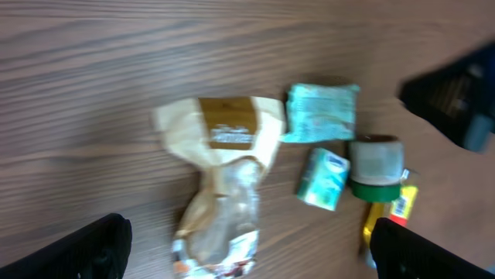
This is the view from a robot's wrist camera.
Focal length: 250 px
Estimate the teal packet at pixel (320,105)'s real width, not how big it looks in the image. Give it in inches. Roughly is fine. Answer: 3
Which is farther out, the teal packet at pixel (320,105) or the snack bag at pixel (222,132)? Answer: teal packet
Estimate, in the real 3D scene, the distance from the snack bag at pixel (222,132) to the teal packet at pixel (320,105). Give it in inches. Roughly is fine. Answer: 6
